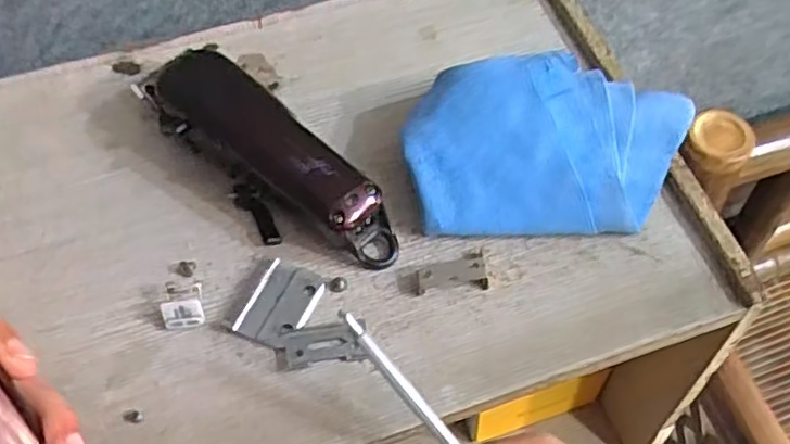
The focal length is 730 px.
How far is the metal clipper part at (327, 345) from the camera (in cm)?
36.5
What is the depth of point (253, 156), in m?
0.374
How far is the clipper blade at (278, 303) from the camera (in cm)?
37.5
